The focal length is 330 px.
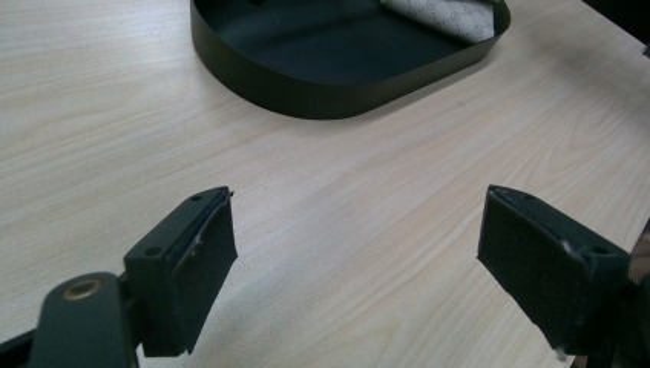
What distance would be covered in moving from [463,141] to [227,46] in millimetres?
167

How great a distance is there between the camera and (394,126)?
8.83 inches

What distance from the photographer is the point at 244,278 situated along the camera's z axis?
0.481 feet

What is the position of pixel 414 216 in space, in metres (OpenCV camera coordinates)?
(0.051, 0.019, 0.189)

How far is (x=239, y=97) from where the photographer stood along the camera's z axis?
0.200 m

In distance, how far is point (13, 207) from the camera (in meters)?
0.136

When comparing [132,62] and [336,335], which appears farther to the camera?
[132,62]

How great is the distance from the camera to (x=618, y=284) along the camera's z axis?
0.062m

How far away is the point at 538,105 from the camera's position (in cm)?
29.0

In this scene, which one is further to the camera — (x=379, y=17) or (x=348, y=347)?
(x=379, y=17)

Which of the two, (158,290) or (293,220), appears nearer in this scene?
(158,290)

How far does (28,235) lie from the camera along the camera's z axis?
0.133 m

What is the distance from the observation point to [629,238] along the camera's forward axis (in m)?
0.228

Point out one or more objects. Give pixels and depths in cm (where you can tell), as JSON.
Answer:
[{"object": "pouch", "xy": [451, 16]}, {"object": "tray", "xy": [322, 85], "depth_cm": 18.3}]

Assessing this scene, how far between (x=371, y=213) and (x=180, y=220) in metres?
0.121

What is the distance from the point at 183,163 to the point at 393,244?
0.116m

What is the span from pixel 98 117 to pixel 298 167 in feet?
0.343

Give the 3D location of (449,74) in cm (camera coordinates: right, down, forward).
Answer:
(10.3, -9.1, 27.3)
